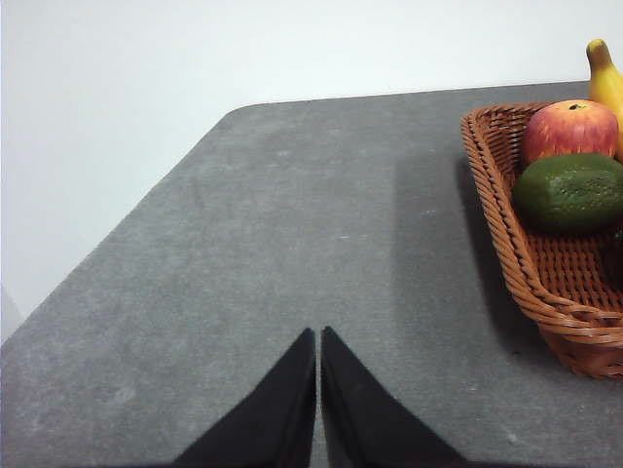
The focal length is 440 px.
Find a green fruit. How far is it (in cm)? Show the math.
Location: (568, 194)
Edges: (567, 154), (567, 233)
Size in pixels = 233 - 154 = 79 px
Actual size: about 5.6 cm
Depth = focal length * actual size / size in pixels = 440 * 5.6 / 79 = 31.2 cm
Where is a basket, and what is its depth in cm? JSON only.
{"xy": [559, 285], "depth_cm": 28.1}
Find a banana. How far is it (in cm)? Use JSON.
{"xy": [606, 80], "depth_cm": 36.3}
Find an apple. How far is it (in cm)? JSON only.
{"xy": [576, 126], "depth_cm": 33.4}
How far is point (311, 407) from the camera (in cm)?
10.8
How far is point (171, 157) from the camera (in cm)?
80.8
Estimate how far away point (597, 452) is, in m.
0.203
